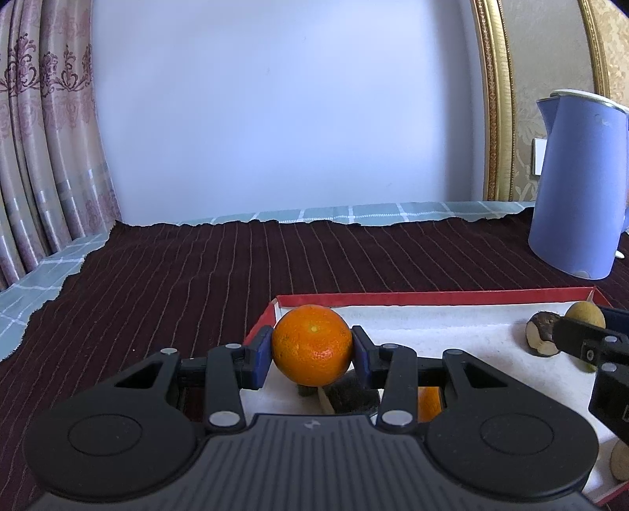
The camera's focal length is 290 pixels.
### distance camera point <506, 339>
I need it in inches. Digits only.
8.0

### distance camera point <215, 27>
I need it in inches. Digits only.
23.8

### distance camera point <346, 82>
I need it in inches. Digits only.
25.0

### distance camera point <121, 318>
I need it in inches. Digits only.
11.4

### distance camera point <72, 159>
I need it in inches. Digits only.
29.2

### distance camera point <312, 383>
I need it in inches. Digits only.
5.0

